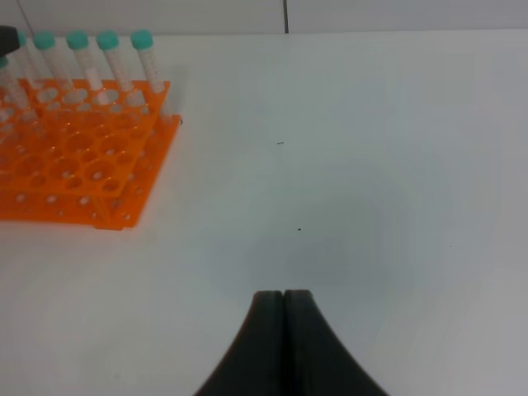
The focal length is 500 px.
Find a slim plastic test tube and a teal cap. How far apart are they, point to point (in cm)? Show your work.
Slim plastic test tube: pixel (77, 39), depth ≈ 51.4 cm
Teal cap: pixel (142, 37), depth ≈ 50.2 cm
Gap in the image plane ≈ 6.8 cm
Depth gap = 51.4 - 50.2 = 1.2 cm
Straight-line distance = sqrt(gap in the image plane^2 + depth gap^2) = sqrt(6.8^2 + 1.2^2) = 6.9 cm
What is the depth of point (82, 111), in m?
0.54
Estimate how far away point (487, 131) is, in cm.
54.4
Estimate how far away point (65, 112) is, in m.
0.54
